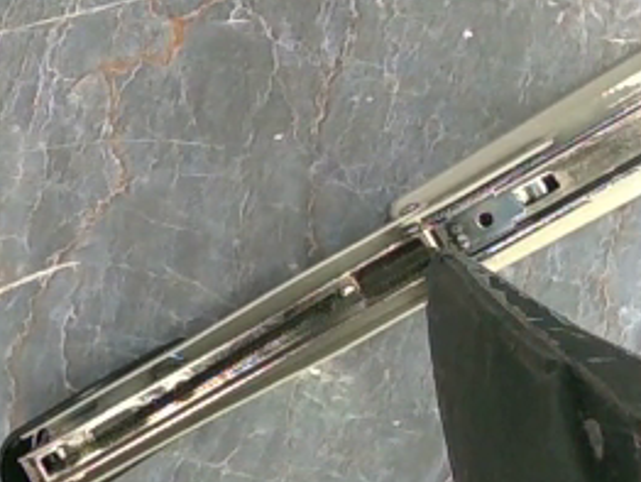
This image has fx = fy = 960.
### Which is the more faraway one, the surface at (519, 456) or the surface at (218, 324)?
surface at (218, 324)

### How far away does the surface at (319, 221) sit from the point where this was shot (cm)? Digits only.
29.2

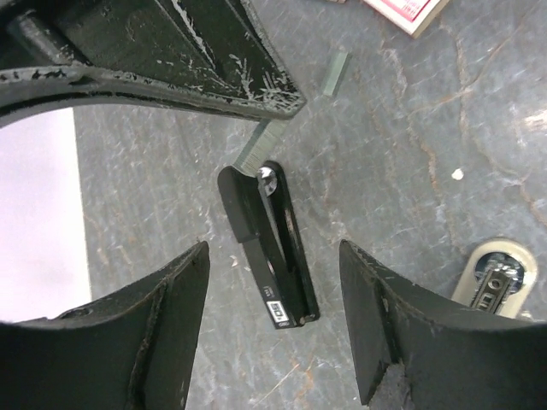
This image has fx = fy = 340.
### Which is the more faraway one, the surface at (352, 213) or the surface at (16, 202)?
surface at (16, 202)

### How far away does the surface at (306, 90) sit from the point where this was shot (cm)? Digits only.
29.7

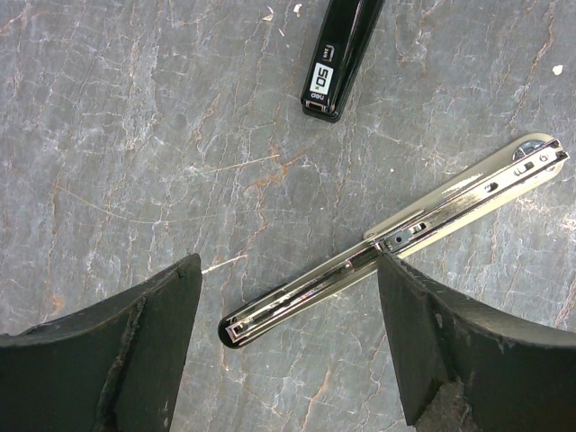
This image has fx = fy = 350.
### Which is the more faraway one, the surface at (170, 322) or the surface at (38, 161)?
surface at (38, 161)

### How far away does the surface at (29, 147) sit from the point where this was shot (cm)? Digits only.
34.6

